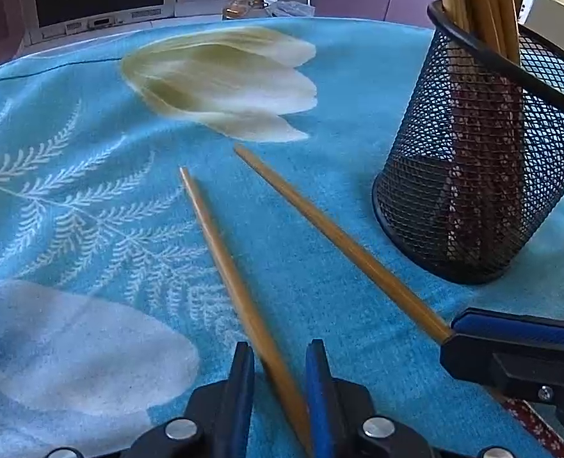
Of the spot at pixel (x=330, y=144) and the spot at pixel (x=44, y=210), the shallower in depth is the spot at pixel (x=44, y=210).
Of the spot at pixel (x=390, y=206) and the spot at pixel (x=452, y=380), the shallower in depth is the spot at pixel (x=452, y=380).
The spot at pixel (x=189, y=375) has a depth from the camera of 4.7 in.
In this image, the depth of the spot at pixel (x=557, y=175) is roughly 4.6 in.
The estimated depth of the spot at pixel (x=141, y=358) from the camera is 4.8 in.
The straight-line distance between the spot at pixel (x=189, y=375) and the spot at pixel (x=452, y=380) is 3.7 in.
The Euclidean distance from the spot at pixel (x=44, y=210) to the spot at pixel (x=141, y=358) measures 3.3 in.
